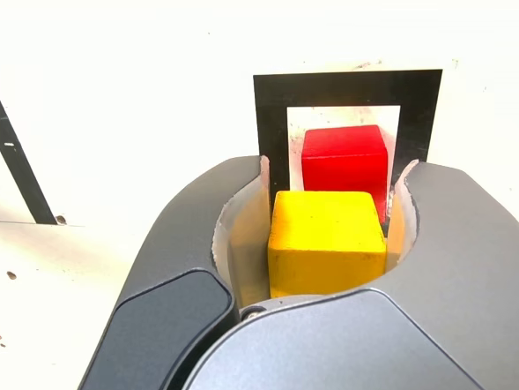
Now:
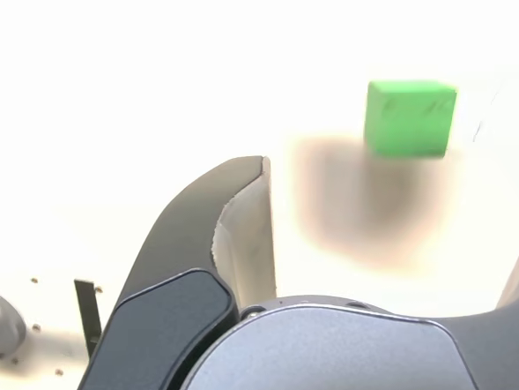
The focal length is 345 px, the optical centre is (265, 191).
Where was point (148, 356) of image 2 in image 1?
on the gripper
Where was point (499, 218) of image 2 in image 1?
out of view
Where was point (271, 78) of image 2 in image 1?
out of view
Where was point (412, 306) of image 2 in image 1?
out of view
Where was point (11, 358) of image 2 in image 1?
out of view
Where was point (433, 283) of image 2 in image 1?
out of view
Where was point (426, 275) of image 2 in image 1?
out of view
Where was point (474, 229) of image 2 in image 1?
out of view
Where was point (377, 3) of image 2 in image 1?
out of view
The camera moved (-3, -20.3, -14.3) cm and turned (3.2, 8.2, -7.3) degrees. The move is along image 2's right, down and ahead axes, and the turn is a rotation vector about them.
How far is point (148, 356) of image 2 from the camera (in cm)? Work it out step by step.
Match in image 1: it moves with the camera, so can't triangulate
Depth by eye: about 5.8 cm
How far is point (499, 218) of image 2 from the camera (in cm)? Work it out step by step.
Match in image 1: out of view, so can't triangulate
Depth by eye: about 25.3 cm
